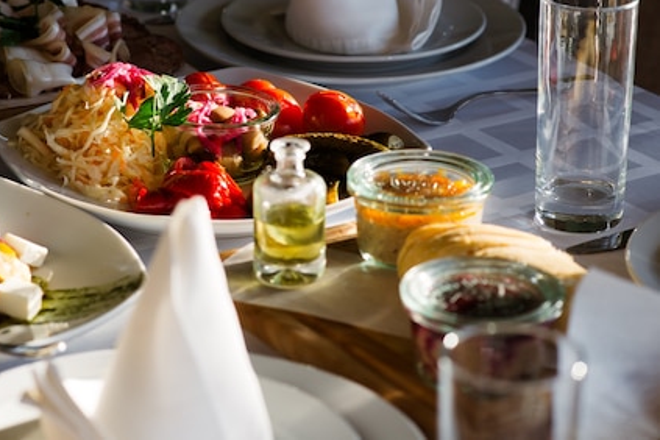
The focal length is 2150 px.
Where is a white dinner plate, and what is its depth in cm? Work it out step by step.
Position in the image: (161, 220)
Edges: (17, 177), (417, 136)
Size in the image = sqrt((417 - 17)**2 + (177 - 136)**2) = 402 px
True size ~ 26.9 cm
Distance from the camera = focal length * true size / size in the image = 2150 * 26.9 / 402 = 143.9 cm
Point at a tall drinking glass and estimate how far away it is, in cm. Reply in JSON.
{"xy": [582, 103], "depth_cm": 134.8}
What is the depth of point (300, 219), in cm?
127.0
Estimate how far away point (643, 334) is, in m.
1.165
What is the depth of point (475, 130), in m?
1.535
